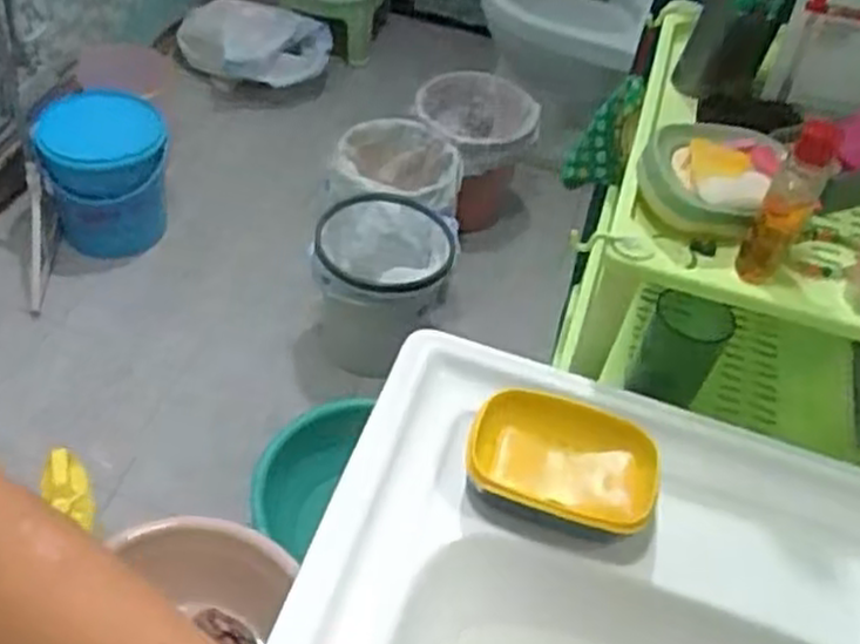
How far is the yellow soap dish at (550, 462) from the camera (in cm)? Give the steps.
Opposite edges: (470, 429), (659, 492)
Actual size ≈ 14.3 cm
Size in the image = sqrt((659 - 470)^2 + (492 - 429)^2) = 199 px
Focal length ≈ 880 px
Depth = focal length * actual size / size in the image = 880 * 14.3 / 199 = 63.2 cm
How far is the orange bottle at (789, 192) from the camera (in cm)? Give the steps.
Opposite edges: (829, 120), (751, 283)
Actual size ≈ 12.9 cm
Size in the image = sqrt((829 - 751)^2 + (283 - 120)^2) = 181 px
Depth = focal length * actual size / size in the image = 880 * 12.9 / 181 = 62.7 cm
